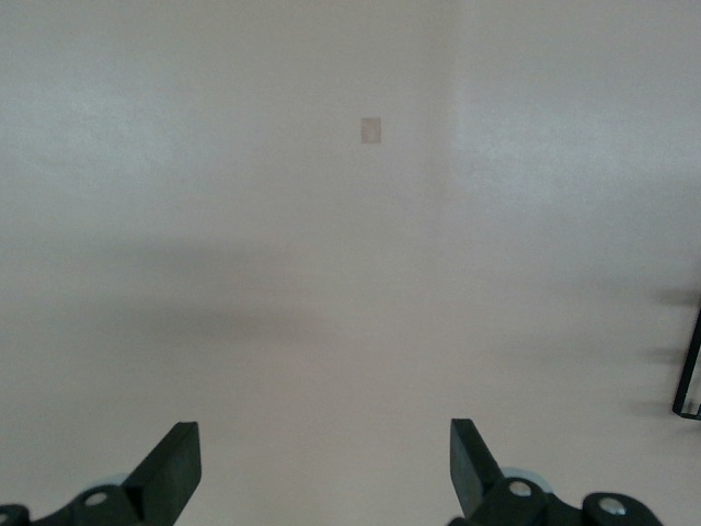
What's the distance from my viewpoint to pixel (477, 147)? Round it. ~50cm
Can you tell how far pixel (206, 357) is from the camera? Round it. ~55cm
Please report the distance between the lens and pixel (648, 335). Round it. ~54cm
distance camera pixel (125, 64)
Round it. ~49cm
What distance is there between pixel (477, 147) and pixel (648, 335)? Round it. ~33cm
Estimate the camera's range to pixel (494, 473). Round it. ~12cm
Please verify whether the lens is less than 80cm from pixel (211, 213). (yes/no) Yes
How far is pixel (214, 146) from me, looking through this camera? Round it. ~50cm
